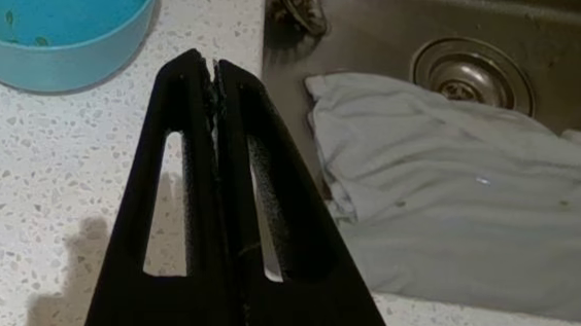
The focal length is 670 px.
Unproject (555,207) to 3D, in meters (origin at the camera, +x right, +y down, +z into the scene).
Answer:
(0.224, 0.036, 0.647)

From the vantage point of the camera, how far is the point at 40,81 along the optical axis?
0.968 ft

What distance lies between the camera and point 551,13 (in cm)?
73.9

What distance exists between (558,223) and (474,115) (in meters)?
0.115

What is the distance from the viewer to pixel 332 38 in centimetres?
66.3

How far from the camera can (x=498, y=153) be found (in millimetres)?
643

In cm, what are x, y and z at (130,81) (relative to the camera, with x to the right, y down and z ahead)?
(-8.2, -4.1, 33.3)

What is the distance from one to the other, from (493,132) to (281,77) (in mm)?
195

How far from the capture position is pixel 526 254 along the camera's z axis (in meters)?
0.625

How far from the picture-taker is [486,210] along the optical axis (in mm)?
620

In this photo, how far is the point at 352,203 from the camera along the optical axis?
22.85 inches

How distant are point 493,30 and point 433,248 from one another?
0.253 meters

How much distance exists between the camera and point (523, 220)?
2.075 ft

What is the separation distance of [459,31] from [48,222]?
521 millimetres

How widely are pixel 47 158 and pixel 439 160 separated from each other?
1.304 feet

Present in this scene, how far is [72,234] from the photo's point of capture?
0.292 meters

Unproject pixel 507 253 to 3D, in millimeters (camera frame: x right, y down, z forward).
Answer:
(175, 74, 619)
